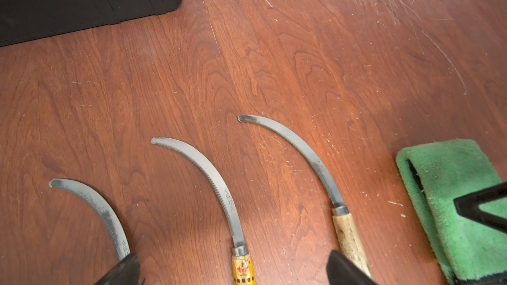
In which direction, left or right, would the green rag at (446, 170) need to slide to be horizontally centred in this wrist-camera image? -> left
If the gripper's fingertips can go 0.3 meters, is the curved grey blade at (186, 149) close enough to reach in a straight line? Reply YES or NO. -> YES
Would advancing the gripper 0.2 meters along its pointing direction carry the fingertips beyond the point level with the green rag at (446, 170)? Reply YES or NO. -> YES
